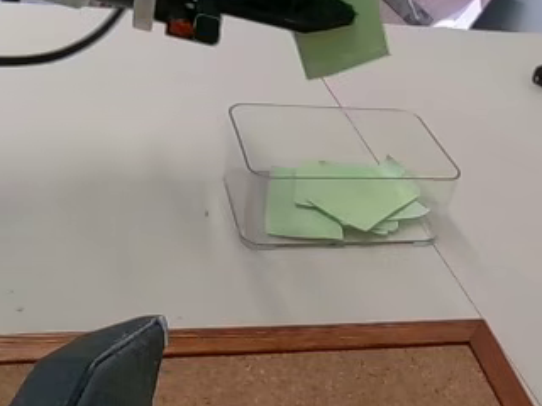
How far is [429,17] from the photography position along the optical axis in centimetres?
107.8

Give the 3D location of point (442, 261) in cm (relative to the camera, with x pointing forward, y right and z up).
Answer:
(46.3, 12.2, -4.2)

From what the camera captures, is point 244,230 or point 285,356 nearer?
point 285,356

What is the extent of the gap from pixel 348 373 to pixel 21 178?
0.275m

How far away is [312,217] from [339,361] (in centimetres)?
12.9

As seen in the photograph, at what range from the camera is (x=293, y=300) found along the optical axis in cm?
40.8

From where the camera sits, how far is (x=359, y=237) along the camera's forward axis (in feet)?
1.545

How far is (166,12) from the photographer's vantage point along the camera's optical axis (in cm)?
35.7

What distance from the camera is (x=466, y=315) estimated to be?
0.414 m

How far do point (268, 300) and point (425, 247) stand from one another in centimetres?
13.6

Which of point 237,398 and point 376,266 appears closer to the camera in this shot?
point 237,398

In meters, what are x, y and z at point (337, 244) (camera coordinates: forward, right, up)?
(0.465, 0.047, -0.030)

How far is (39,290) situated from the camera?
1.276 feet

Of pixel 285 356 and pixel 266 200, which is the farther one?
pixel 266 200

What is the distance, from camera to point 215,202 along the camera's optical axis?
0.491m

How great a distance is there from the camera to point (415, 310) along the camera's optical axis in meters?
0.413

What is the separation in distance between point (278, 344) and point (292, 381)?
0.027m
